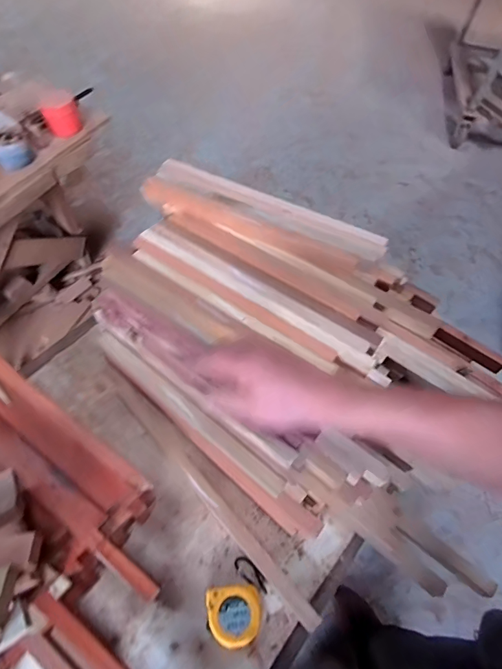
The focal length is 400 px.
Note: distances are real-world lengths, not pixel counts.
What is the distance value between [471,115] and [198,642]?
8.928 feet

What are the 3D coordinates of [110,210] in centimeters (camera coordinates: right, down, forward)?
(-72.8, -64.4, 208.9)

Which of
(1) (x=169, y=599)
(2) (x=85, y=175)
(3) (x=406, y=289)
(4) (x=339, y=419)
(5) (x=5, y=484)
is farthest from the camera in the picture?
(2) (x=85, y=175)

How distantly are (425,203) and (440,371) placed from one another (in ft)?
5.916

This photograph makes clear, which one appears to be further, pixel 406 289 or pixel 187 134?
pixel 187 134

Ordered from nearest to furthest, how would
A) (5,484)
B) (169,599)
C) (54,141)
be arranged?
(5,484), (169,599), (54,141)

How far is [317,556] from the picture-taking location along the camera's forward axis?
1.906 ft

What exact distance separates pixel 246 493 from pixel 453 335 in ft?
1.515

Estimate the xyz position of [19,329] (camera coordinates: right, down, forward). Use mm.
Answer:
(-889, -19, 1542)

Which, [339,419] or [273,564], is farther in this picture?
[273,564]

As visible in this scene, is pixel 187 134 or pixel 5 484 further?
pixel 187 134

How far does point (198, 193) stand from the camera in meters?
0.685

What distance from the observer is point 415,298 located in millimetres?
711

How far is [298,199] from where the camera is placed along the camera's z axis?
2.030 meters

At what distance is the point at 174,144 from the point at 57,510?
7.698ft

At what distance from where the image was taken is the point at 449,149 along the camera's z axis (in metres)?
2.393

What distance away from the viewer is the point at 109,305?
621 mm

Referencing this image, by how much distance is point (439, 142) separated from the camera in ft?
7.848

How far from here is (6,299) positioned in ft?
4.803

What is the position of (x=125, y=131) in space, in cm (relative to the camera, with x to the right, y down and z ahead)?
(-76.9, -124.6, 247.0)

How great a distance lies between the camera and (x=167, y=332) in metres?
0.605

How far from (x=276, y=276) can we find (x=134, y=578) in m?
0.458

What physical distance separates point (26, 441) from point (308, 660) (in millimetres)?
987
